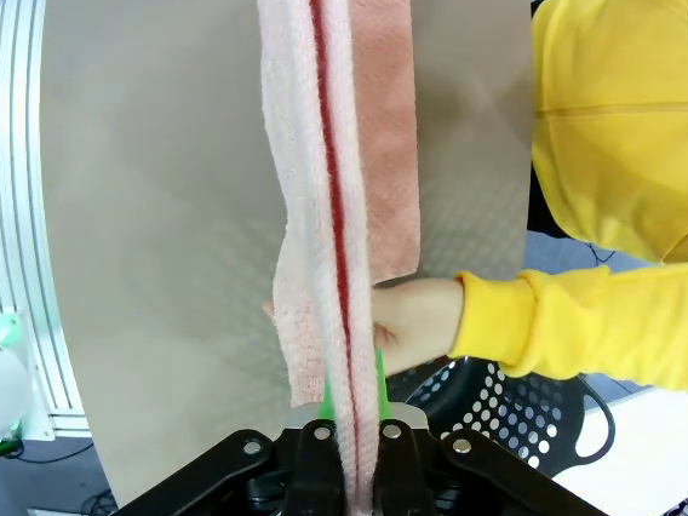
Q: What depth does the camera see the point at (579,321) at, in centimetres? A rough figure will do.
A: The camera is 33 centimetres from the point at (579,321).
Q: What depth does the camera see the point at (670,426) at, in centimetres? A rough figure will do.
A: The camera is 81 centimetres from the point at (670,426).
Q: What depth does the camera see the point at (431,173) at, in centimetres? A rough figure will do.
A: The camera is 51 centimetres from the point at (431,173).
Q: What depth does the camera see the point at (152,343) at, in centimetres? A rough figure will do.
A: The camera is 48 centimetres from the point at (152,343).
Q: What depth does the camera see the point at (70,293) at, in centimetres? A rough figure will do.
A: The camera is 44 centimetres from the point at (70,293).
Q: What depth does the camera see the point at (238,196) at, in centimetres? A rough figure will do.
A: The camera is 46 centimetres from the point at (238,196).
